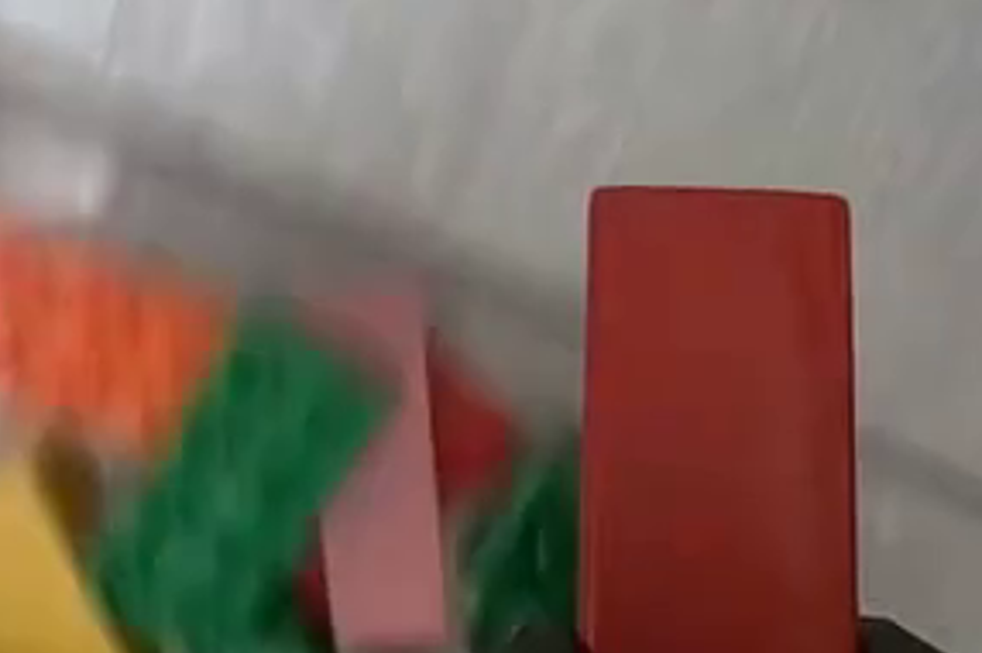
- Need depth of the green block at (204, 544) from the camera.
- about 20.5 cm
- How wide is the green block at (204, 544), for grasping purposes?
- about 3.1 cm
